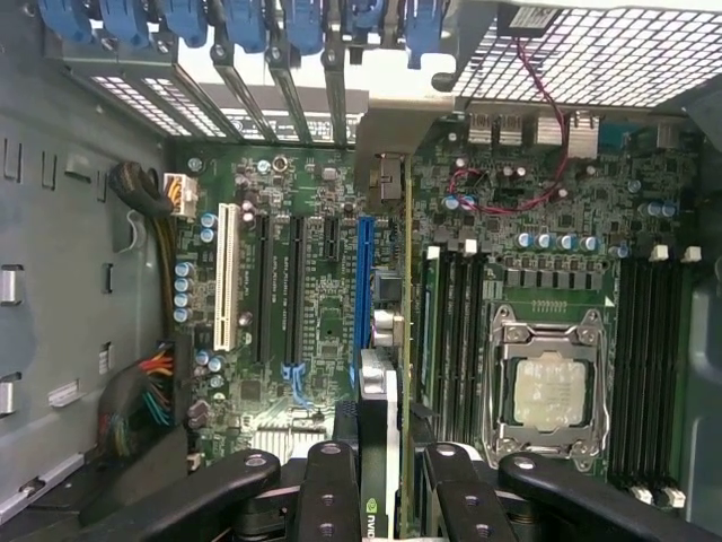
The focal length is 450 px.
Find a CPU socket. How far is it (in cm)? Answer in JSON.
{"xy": [545, 367], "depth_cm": 27.0}
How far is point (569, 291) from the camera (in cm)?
27.4
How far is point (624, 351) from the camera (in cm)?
27.4
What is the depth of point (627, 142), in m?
0.270
